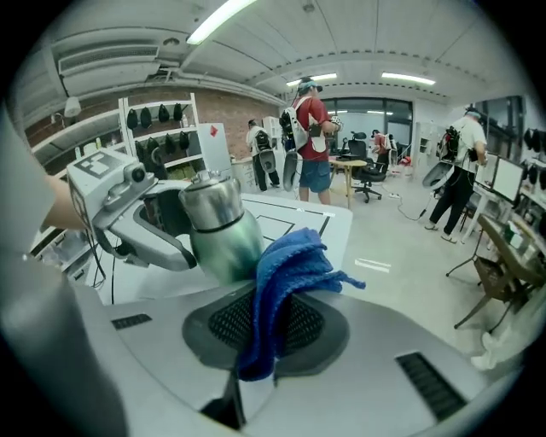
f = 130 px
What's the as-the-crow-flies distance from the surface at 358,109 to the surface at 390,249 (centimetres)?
453.2 cm
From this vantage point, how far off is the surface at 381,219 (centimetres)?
153.1 cm
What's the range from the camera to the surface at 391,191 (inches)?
86.7 in
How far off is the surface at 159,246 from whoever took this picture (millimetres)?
83 mm
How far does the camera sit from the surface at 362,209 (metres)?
1.808 m
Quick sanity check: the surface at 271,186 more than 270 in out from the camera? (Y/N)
N
